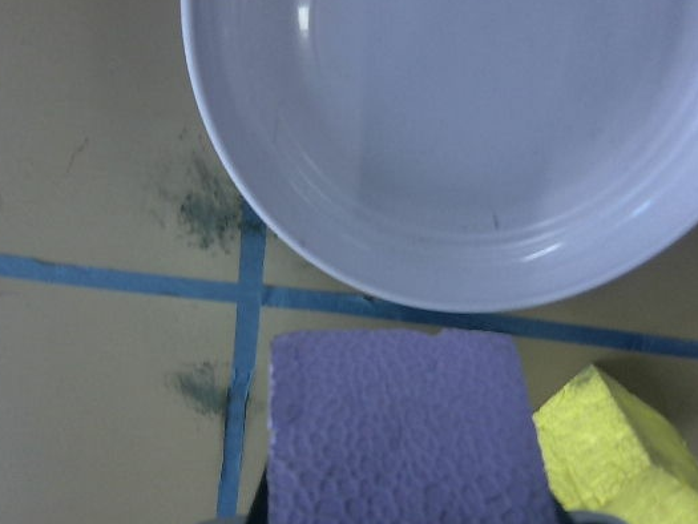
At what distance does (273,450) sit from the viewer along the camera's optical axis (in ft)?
0.41

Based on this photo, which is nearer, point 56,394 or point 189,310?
point 189,310

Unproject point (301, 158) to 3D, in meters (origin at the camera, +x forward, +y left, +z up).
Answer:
(0.229, 0.018, 0.038)

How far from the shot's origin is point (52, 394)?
0.29 metres

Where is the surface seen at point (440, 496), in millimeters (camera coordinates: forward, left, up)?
(119, -18, -45)

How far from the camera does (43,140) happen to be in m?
0.23

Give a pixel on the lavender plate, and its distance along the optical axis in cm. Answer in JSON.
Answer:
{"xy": [475, 99], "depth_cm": 22.5}

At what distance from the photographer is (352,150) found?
23.2 cm

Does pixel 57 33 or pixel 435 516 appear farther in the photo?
pixel 57 33

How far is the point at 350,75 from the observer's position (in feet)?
0.72

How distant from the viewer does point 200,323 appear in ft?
0.89

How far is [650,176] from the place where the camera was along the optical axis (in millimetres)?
231

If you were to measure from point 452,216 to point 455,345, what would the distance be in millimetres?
106

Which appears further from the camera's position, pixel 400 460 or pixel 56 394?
pixel 56 394

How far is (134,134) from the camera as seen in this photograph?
232mm

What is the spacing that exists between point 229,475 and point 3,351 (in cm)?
12.3

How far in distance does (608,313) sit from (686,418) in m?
0.08

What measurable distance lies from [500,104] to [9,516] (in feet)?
1.06
